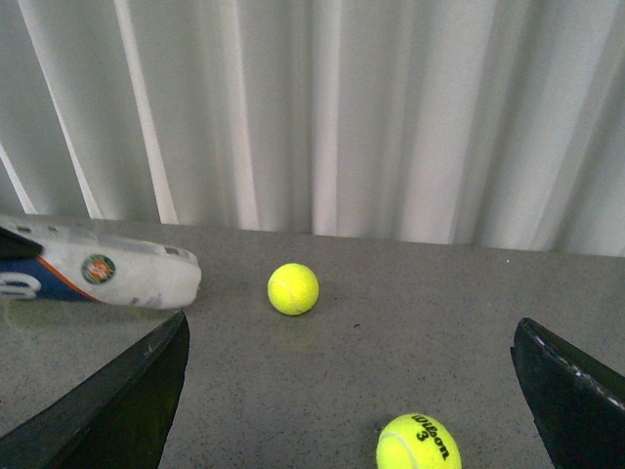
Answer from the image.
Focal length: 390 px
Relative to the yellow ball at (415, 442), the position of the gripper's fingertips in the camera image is higher.
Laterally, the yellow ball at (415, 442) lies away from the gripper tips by 74 mm to the right.
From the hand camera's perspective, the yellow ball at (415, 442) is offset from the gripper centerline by 228 mm down.
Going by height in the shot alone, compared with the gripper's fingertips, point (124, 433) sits lower.
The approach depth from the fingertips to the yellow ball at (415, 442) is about 112 mm.
